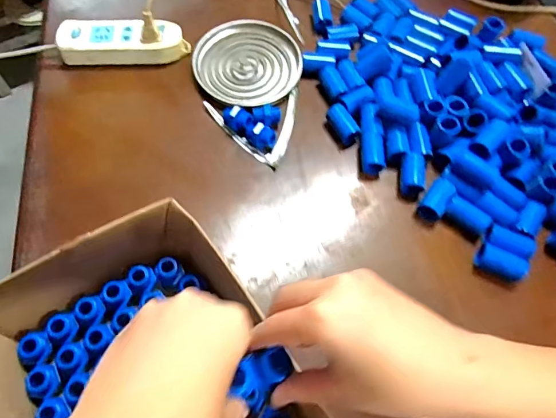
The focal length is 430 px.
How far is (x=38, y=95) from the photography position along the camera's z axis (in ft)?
1.774

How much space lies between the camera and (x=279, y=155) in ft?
1.752

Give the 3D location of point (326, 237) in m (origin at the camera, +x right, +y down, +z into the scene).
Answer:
(0.053, 0.032, 0.496)

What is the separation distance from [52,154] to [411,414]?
0.468 m

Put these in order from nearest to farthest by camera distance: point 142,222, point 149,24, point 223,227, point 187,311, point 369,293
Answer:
point 187,311
point 369,293
point 142,222
point 223,227
point 149,24

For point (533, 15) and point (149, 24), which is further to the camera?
point (533, 15)

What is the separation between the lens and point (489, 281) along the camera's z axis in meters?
0.491

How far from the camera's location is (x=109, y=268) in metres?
0.407

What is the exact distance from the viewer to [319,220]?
506mm

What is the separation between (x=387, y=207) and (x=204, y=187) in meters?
0.217

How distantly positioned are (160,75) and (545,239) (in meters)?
0.505

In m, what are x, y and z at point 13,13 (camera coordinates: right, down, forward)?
(-0.814, -0.600, 1.241)

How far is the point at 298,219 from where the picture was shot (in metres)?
0.503

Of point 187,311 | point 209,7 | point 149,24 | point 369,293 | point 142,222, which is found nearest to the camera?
point 187,311

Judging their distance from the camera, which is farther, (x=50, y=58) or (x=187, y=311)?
(x=50, y=58)

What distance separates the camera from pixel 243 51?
57.7 cm

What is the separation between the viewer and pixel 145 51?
1.828 ft

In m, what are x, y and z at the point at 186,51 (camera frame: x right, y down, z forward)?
(-0.127, -0.220, 0.584)

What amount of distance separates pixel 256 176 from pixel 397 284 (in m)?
0.199

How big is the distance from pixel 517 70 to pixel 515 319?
1.014 ft

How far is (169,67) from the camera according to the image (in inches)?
22.08

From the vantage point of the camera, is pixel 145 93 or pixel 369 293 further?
pixel 145 93

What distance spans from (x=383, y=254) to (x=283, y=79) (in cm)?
26.1
